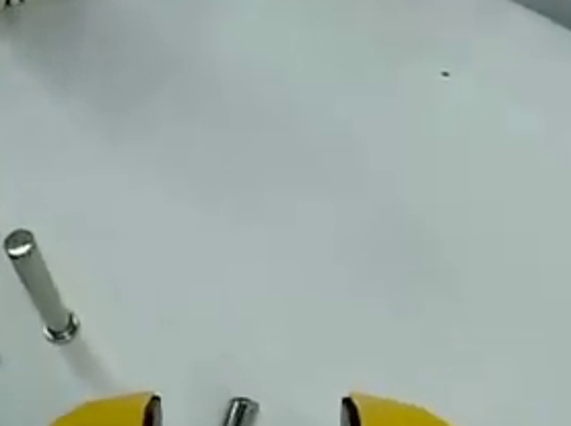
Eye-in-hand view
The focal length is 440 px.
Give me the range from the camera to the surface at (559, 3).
30.3 inches
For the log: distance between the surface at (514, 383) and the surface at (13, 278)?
9.6 inches
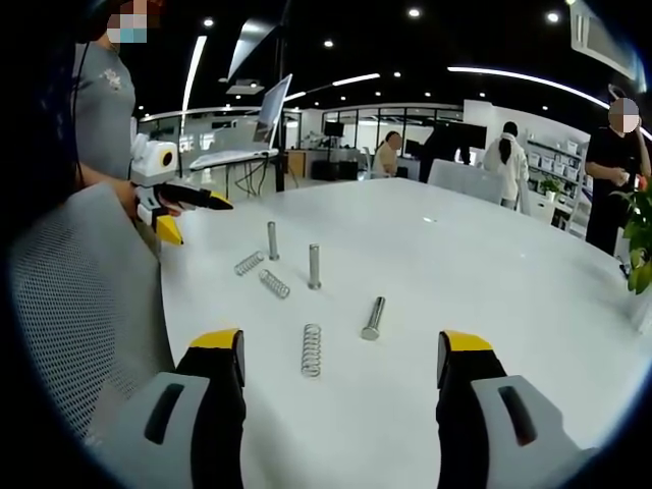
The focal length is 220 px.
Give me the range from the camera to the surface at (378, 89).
177.9 inches
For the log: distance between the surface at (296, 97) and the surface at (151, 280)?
247.8 inches
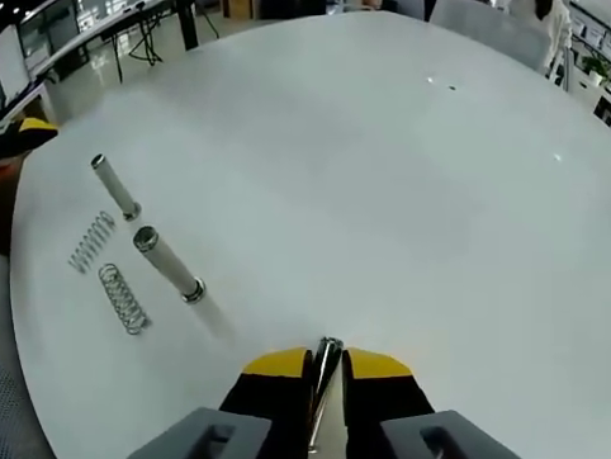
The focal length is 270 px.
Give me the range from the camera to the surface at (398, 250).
6.2 inches
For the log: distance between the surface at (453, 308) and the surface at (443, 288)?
0.6 inches
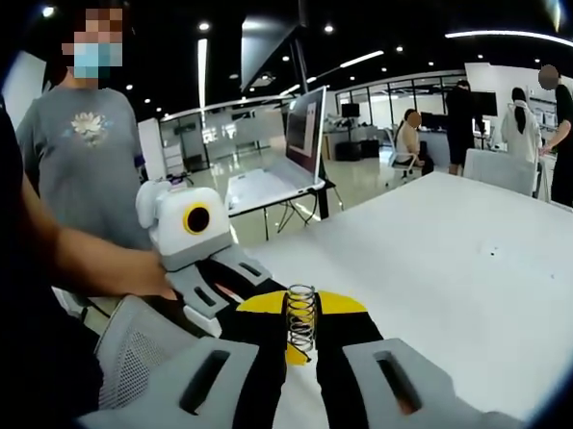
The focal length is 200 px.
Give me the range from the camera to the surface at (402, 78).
159.0 inches
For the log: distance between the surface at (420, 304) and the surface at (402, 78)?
242.9 inches
